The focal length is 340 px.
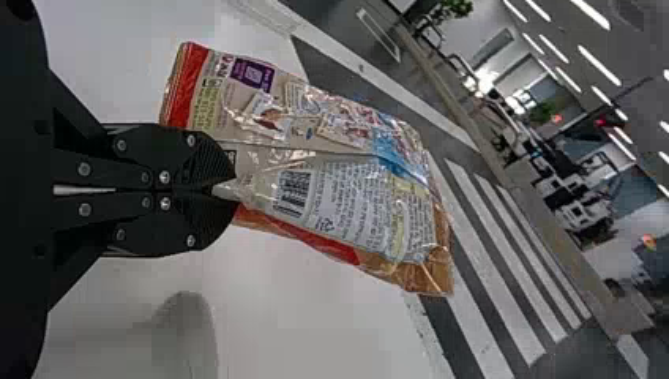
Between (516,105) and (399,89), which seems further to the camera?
(516,105)

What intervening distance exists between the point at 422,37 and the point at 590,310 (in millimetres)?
7142

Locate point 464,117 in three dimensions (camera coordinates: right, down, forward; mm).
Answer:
(2452, -1384, 6724)

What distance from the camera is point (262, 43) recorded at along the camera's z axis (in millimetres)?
710

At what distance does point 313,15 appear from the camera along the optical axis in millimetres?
3922

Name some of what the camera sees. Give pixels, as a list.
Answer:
- bag (316, 172)

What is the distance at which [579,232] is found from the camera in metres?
8.114

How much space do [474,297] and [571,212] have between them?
21.526ft

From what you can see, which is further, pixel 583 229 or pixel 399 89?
pixel 583 229

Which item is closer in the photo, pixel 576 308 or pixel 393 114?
pixel 393 114

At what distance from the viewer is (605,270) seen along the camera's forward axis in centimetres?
674.0

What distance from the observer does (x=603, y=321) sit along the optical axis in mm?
4949

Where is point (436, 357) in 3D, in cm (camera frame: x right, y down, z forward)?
(50.1, 88.3, 177.3)

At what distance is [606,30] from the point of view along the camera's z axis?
5.554m

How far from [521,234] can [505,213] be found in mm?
345

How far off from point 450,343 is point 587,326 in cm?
361.6

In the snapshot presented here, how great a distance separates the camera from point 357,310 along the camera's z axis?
46.3cm

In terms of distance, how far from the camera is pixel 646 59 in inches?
198.76
